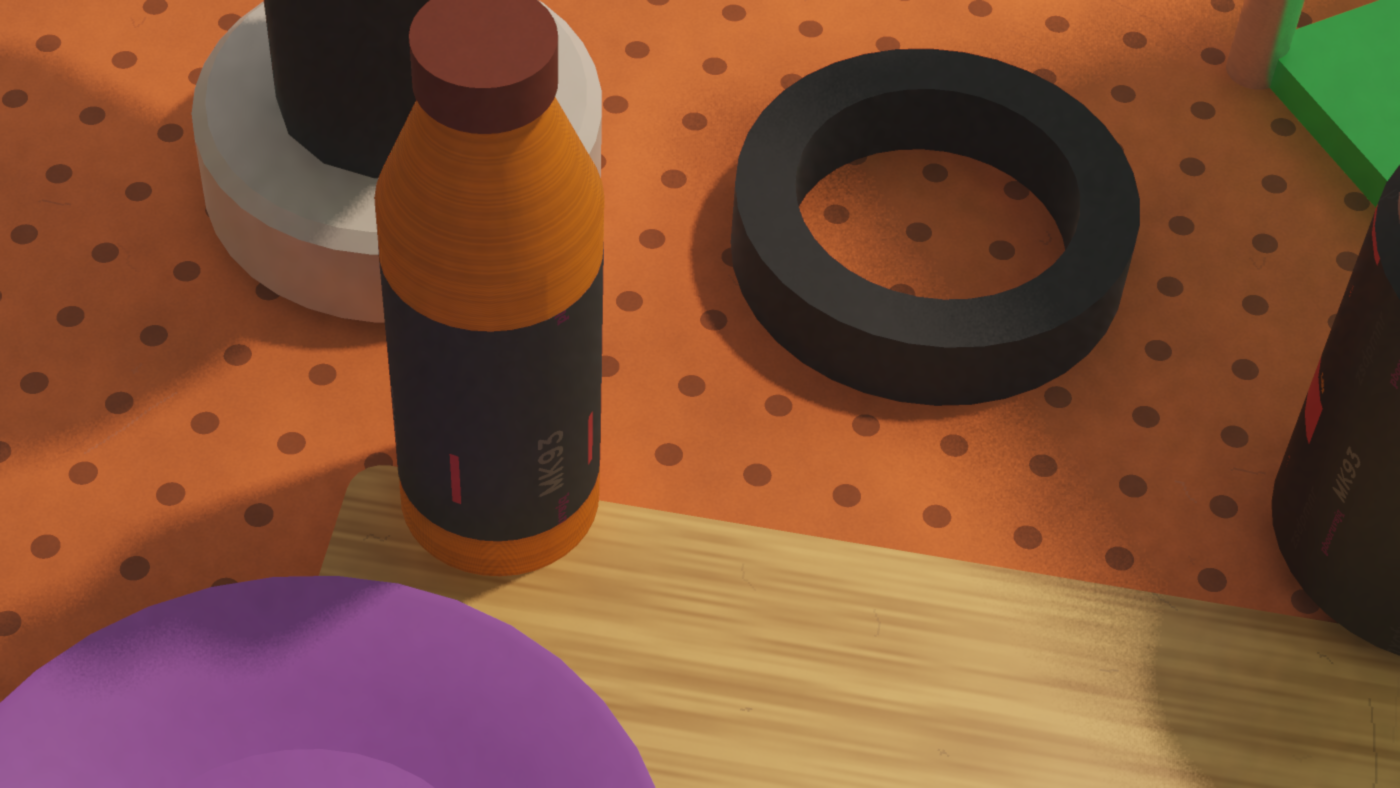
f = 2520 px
more distant: the surface at (x=608, y=303) or the bottle at (x=492, y=294) = the surface at (x=608, y=303)
d(the bottle at (x=492, y=294), the surface at (x=609, y=304)) = 141 mm
viewer distance to the surface at (x=613, y=780) = 562 mm
the surface at (x=505, y=280) / the surface at (x=608, y=303) distance = 143 mm
depth reading for the surface at (x=927, y=365) = 644 mm
depth reading for the surface at (x=609, y=304) = 673 mm
the surface at (x=701, y=3) depth = 747 mm
